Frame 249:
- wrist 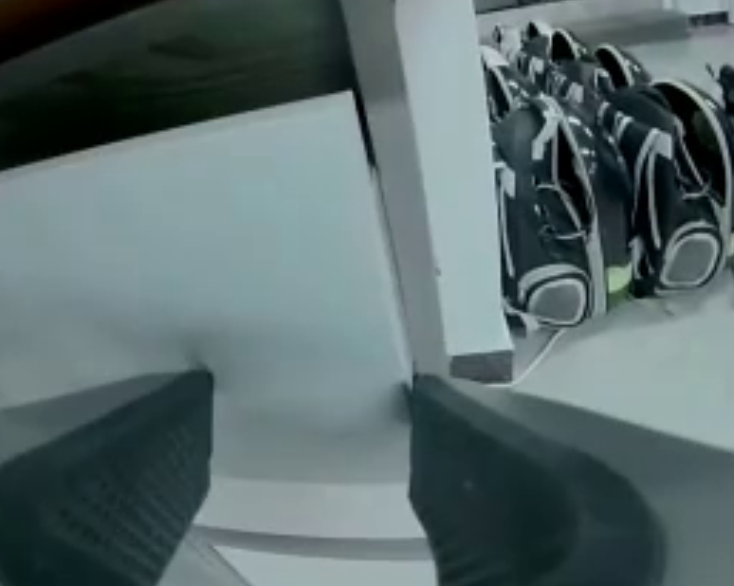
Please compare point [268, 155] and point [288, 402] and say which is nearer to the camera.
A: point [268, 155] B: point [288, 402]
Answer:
A
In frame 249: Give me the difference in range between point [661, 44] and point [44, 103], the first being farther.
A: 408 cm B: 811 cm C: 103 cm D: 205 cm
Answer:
D
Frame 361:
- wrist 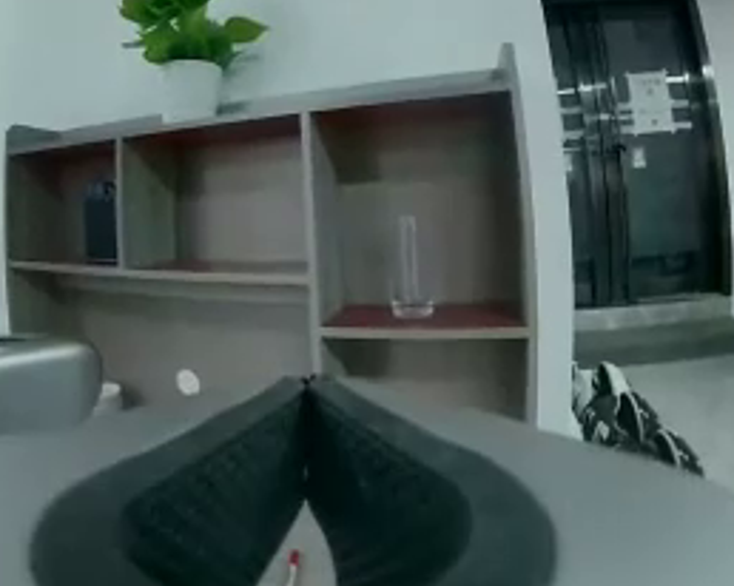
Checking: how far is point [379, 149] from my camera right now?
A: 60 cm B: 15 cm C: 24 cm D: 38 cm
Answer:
A
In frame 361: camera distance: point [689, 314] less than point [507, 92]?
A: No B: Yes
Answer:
A
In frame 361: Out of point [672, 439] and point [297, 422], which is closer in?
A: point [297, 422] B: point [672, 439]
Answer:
A
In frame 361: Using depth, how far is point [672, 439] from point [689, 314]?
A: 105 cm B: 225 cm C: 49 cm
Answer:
B
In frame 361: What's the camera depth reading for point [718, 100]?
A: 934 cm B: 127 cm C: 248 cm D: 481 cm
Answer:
C
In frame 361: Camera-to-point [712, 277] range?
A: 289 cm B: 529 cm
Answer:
A
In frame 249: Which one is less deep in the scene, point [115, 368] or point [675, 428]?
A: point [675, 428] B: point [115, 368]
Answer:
B
